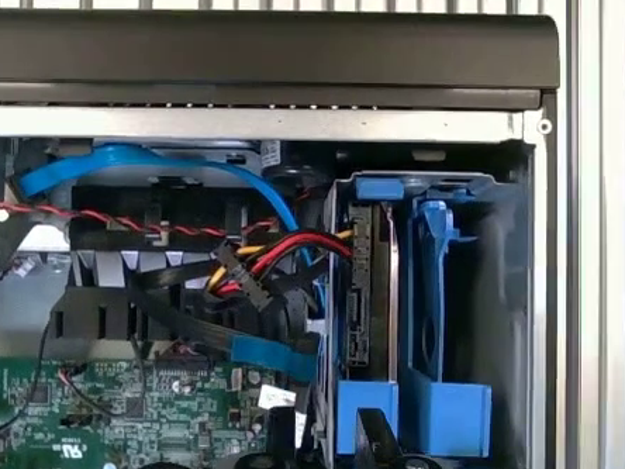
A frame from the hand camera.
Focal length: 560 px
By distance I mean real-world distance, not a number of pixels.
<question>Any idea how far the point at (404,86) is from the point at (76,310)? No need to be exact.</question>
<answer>Straight line: 18 centimetres.</answer>
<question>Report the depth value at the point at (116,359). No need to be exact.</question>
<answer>It's 33 centimetres away.</answer>
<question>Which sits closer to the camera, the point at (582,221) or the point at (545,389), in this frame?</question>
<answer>The closer one is the point at (545,389).</answer>
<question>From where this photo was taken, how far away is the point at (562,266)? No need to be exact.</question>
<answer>Approximately 37 centimetres.</answer>
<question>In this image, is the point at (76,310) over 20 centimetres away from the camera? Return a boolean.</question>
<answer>True</answer>
